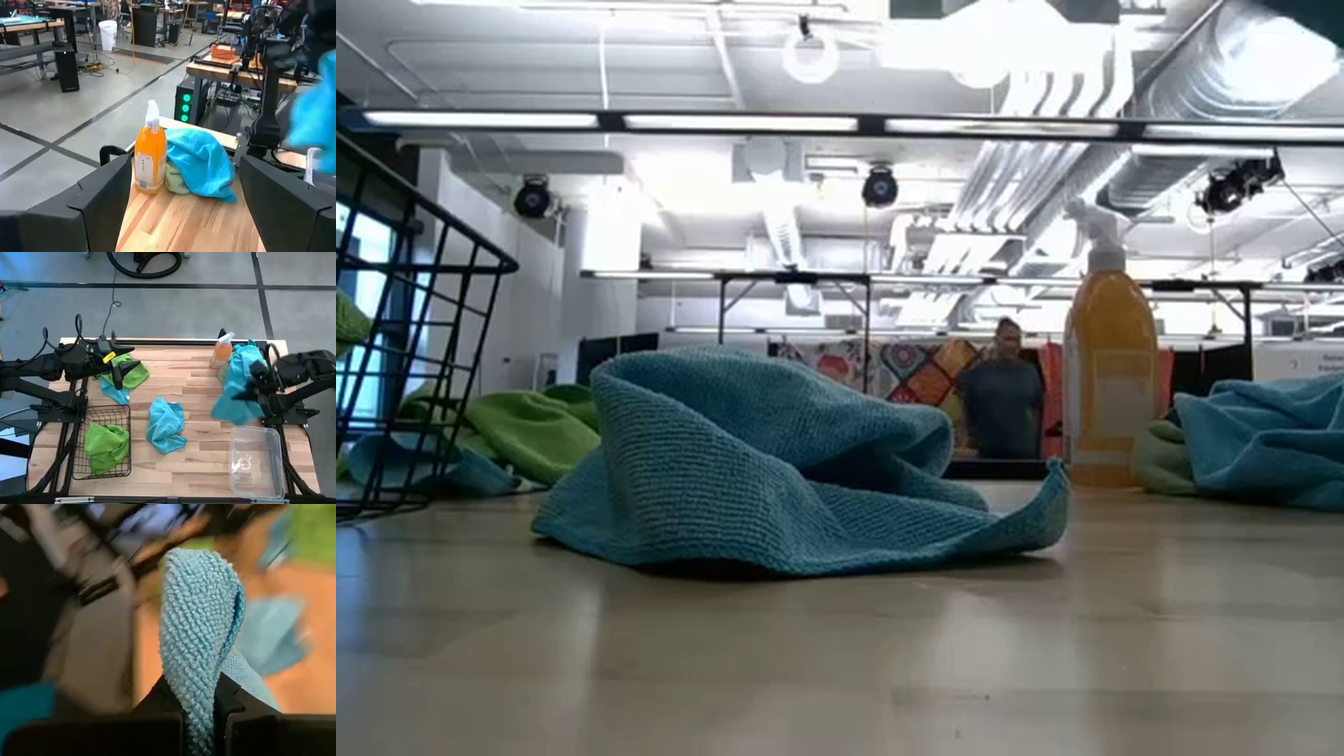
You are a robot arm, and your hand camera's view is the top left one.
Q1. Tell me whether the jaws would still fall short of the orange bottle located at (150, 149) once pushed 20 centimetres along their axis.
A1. Yes

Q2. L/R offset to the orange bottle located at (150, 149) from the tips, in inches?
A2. Around 2.0 inches to the left.

